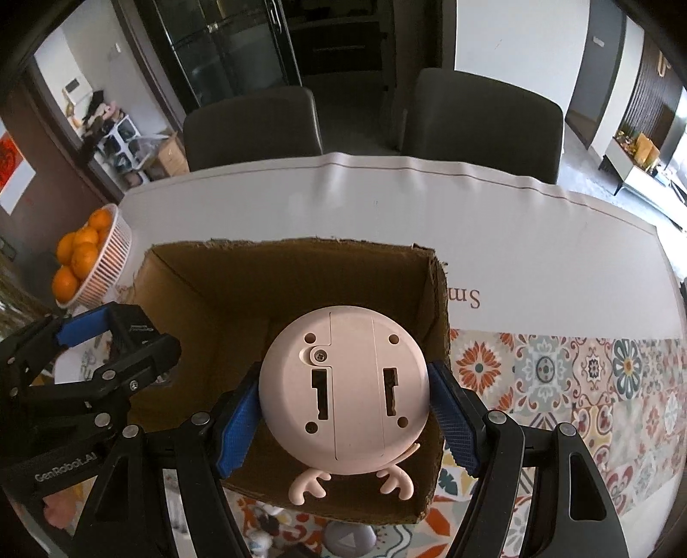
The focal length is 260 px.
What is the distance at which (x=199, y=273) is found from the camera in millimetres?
211

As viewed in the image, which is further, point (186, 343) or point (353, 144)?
point (353, 144)

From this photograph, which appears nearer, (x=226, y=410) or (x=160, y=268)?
(x=226, y=410)

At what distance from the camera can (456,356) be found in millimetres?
262

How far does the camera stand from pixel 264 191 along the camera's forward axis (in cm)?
41.1

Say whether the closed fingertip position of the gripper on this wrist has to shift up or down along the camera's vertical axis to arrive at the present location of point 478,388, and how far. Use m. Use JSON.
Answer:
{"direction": "down", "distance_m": 0.062}

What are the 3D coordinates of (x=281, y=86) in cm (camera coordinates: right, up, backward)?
(-33.9, 108.4, -102.0)

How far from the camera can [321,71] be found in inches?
87.02

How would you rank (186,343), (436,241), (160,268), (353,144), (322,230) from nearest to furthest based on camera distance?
(160,268), (186,343), (436,241), (322,230), (353,144)

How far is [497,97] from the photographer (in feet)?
1.252

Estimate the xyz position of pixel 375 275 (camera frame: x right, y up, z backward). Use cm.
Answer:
(1.9, 1.4, -17.7)

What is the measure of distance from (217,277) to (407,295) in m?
0.160

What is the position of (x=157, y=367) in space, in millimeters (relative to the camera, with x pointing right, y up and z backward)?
(-92, -35, -101)

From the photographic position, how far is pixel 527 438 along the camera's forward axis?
0.061 m

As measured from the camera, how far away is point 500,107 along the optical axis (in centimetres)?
39.6

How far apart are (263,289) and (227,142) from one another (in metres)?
0.454

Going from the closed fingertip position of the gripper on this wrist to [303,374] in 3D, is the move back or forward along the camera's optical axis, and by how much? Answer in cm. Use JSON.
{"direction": "back", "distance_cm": 3.8}

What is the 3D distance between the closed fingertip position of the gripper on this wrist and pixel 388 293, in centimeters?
8.5

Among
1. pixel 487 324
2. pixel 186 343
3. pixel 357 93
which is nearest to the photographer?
pixel 186 343

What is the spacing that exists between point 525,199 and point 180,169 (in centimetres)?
183.3

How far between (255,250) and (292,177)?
11.98 inches

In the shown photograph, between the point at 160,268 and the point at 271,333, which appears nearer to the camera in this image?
the point at 160,268

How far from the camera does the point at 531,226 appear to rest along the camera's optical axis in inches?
12.60

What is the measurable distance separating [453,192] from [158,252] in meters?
0.390

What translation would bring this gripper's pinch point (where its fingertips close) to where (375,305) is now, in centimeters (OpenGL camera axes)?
(2.2, 2.8, -9.3)

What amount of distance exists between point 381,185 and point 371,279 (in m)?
0.257

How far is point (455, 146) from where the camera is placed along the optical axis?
49.4 centimetres
